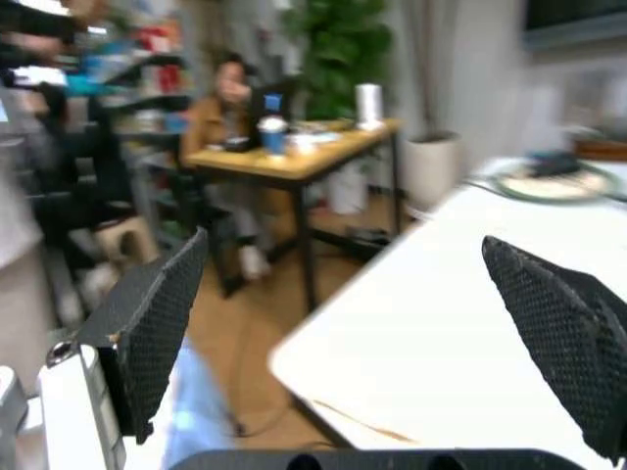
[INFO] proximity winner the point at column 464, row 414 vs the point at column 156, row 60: point at column 464, row 414
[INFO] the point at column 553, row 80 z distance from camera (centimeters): 196
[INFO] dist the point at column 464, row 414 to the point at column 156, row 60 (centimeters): 269
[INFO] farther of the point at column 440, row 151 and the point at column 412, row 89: point at column 412, row 89
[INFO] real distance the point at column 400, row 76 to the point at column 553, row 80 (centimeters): 109
